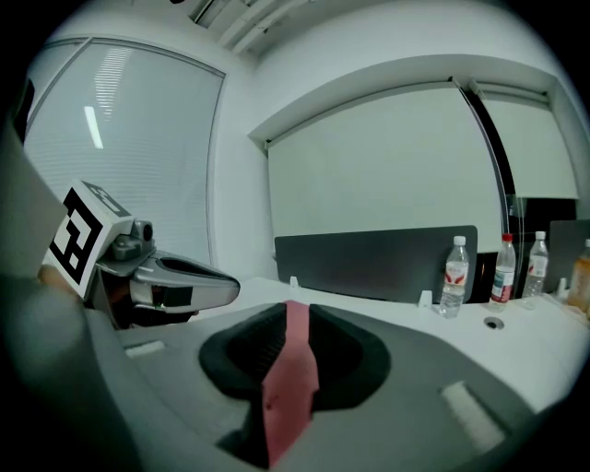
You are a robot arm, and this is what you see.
Let me know the depth of the point at [212, 232]. Give it in centimeters.
Answer: 69.6
How far off is the point at [319, 230] from whoever took this picture? Give it in centimeters.
Answer: 75.6
For this image, determine the depth of the point at [358, 224]. Give it in centimeters.
Answer: 62.7
need distance the point at [316, 239] to the point at [257, 284]
Give it in centimeters.
Answer: 42.8
